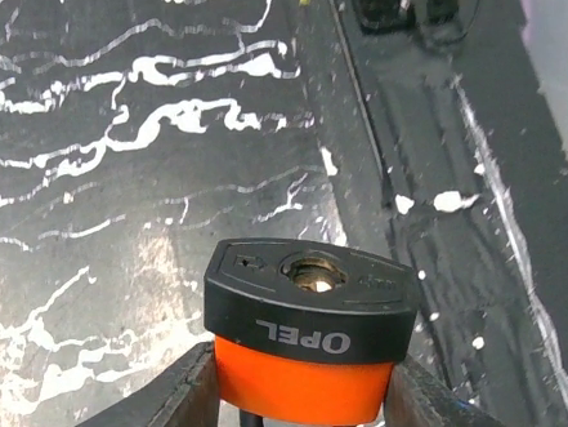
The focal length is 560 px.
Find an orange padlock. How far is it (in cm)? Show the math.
Position in the image: (302, 369)
Edges: (215, 353), (406, 353)
Apparent span = 406 - 215 = 191 px
Actual span ~ 4.4 cm
Distance = focal length * actual span / apparent span = 560 * 4.4 / 191 = 12.9 cm
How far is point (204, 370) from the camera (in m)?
0.124
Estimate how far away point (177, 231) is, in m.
0.342
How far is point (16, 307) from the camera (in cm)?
32.9
